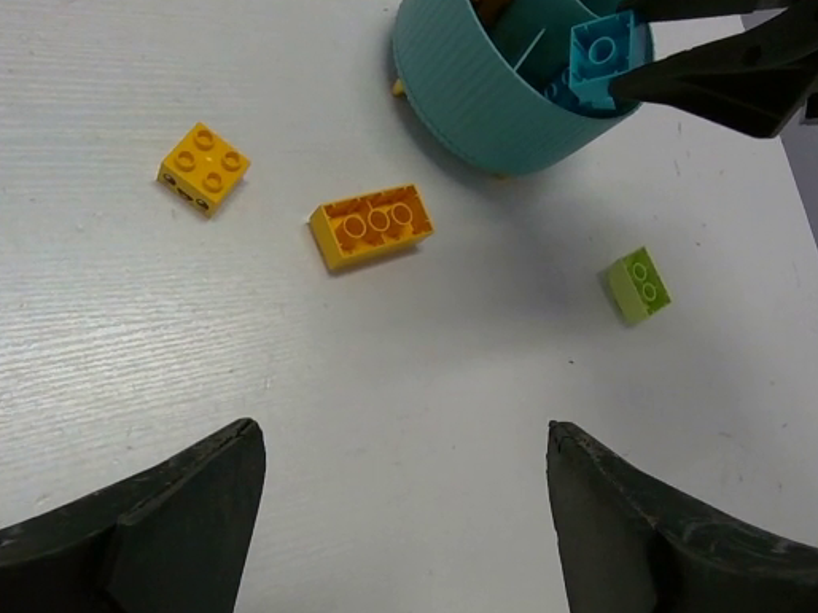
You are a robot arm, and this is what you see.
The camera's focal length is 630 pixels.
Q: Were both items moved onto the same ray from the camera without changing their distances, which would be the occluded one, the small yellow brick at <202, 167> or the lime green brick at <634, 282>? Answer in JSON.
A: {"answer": "the lime green brick"}
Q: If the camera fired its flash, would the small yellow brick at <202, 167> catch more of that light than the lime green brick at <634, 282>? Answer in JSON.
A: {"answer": "yes"}
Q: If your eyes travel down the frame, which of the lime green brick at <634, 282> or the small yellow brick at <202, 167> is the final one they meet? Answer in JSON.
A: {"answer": "the lime green brick"}
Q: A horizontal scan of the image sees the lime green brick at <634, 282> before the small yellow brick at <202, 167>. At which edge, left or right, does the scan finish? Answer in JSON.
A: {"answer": "left"}
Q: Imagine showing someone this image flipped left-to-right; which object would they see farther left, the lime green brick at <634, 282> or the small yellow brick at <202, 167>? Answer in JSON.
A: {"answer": "the lime green brick"}
